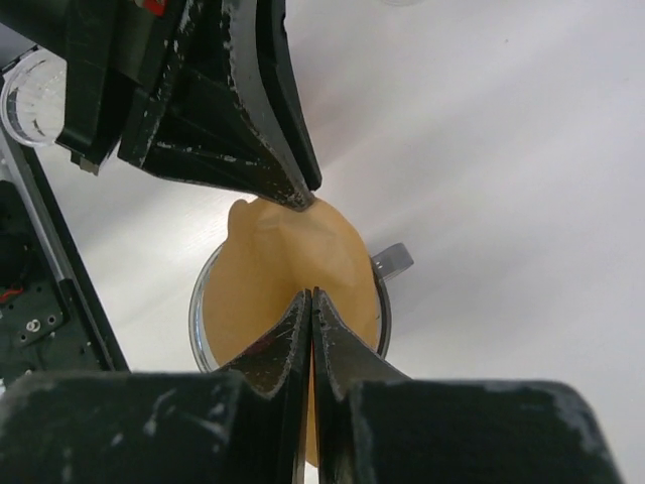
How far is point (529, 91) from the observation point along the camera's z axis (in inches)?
15.69

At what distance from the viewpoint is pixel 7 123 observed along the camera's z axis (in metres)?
0.403

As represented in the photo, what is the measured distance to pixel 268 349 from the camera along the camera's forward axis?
89mm

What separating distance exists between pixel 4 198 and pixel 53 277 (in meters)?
0.120

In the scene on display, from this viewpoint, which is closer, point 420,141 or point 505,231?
point 505,231

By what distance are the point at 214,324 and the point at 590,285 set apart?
35.8 centimetres

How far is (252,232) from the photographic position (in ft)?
0.641

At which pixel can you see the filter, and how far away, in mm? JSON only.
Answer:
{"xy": [277, 262], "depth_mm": 199}

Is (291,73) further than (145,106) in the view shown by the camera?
Yes

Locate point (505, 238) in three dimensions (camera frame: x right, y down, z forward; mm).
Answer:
(179, -7, 385)

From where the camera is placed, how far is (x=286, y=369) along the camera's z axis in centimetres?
7.7

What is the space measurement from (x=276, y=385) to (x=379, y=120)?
0.393 m

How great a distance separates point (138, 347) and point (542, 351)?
41.5 centimetres

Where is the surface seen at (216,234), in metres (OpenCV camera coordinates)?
(-0.117, -0.012, 0.434)

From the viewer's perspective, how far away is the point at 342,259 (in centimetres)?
18.7

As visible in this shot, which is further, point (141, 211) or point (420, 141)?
point (141, 211)

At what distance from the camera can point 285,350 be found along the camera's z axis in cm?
8.8

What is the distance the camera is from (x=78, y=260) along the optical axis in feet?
1.504
